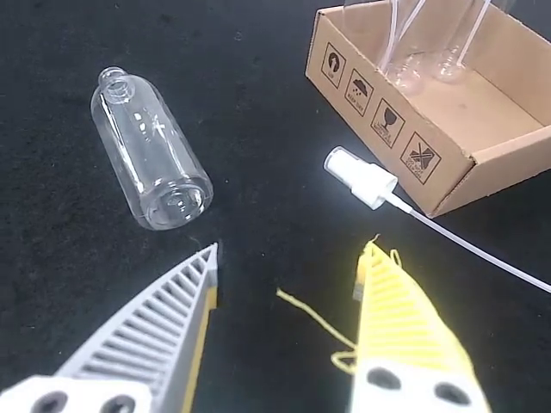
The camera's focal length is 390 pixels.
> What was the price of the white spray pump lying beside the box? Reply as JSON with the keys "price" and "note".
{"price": null, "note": "The price can't be told from the photo."}
> How much further from the lens than point (515, 342) is point (185, 74)?
About 108 millimetres.
> Could you estimate how far the bare bottle @ (150, 163) is from the camera?
About 200 millimetres.
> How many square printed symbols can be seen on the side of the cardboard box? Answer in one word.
Four
> distance from camera to point (281, 349)?
About 183 millimetres.
> Camera-to-point (98, 319) range?
About 184 millimetres.
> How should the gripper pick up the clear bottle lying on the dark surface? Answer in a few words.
Gently, around its middle.
